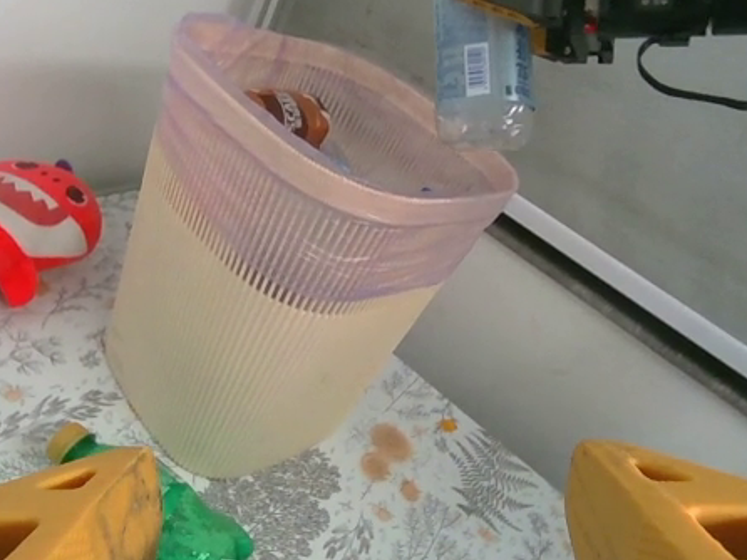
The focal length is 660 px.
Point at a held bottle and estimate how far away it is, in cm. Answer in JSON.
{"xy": [483, 41], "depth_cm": 40.1}
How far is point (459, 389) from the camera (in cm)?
90.7
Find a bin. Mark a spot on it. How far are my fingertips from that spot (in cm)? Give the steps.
Where the fingertips would meet: at (362, 477), depth ≈ 9.3 cm
Bin: at (257, 316), depth ≈ 43.9 cm
Forward = object depth - fingertip depth = 43.9 - 9.3 = 34.6 cm
Right of the fingertips ≈ -6.3 cm
Down from the fingertips ≈ 2.1 cm
Straight-line distance = √(forward² + right² + down²) = √(34.6² + (-6.3)² + 2.1²) = 35.2 cm
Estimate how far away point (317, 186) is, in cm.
37.8
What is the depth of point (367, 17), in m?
0.842
